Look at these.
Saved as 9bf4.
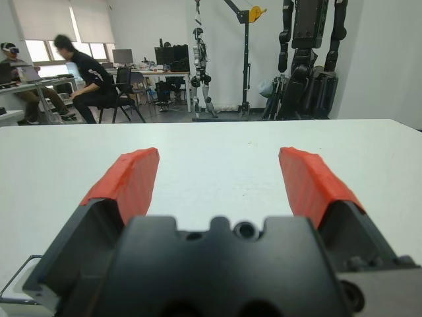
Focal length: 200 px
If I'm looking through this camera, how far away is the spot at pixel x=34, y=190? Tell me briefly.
I'd estimate 0.33 m.

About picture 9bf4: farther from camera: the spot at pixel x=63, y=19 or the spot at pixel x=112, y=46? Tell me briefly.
I'd go with the spot at pixel x=112, y=46.

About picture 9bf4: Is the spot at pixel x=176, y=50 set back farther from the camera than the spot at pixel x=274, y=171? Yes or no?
Yes

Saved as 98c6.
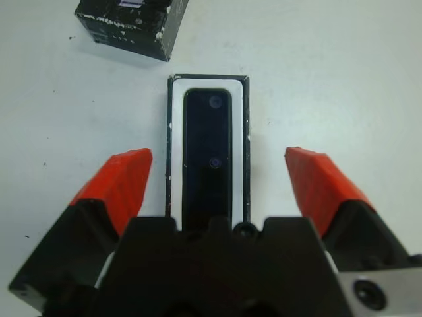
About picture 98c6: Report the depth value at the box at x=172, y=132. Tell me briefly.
Around 0.11 m.

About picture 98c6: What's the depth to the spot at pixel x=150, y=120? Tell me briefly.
The spot at pixel x=150, y=120 sits about 0.13 m away.

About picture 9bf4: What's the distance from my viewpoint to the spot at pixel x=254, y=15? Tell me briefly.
Roughly 2.59 m.

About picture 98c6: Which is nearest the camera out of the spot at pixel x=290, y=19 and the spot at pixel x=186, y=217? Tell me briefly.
The spot at pixel x=186, y=217 sits closer.

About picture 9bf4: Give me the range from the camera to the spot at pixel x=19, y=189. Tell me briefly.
Maybe 0.33 m.

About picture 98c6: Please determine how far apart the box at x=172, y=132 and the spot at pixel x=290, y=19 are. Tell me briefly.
Estimated: 0.12 m.

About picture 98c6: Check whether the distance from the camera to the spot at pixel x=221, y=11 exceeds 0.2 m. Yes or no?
No

